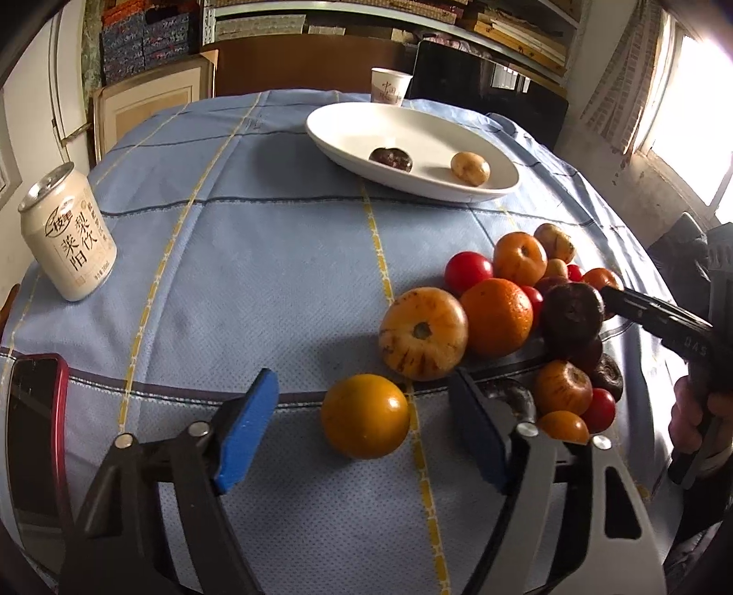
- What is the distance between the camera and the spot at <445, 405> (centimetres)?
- about 13.9 cm
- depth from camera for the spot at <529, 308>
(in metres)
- about 0.137 m
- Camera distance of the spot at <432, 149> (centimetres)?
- about 33.2 cm
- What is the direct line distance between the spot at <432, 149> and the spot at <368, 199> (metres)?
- about 0.174 m
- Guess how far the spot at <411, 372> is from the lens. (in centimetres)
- about 13.0 cm
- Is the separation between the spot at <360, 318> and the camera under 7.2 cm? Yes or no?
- no
